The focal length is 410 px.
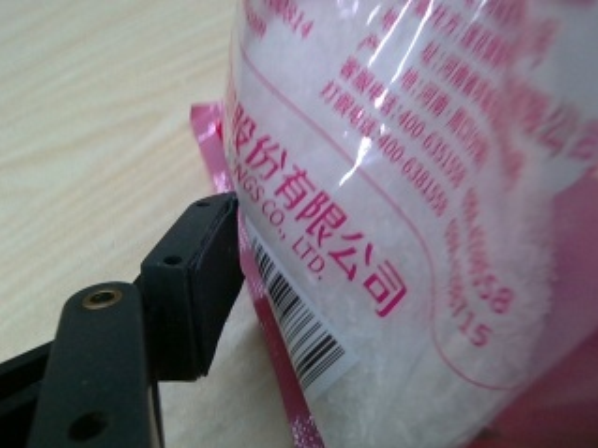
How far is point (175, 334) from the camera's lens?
2.90 inches

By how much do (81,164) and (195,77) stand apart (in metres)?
0.062

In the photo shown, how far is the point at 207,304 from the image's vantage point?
77 mm

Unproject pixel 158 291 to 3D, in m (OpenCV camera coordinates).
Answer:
(-0.025, 0.012, 0.073)

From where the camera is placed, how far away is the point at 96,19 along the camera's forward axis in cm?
22.4

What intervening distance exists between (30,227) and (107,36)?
0.386ft

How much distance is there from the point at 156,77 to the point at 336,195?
0.147 meters

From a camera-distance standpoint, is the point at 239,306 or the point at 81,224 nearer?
the point at 239,306

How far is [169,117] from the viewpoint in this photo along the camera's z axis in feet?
0.566

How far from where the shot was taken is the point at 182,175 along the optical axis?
15.3 centimetres

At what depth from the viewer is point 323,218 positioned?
0.077 metres

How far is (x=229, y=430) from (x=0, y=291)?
0.088m

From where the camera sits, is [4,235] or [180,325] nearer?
[180,325]

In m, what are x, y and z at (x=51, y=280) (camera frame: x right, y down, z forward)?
(-0.079, 0.018, 0.134)

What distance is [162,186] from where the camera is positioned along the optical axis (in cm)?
15.1

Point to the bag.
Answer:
(448, 188)

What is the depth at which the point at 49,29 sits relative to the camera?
0.733 feet

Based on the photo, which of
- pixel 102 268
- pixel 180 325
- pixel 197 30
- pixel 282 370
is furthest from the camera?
pixel 197 30
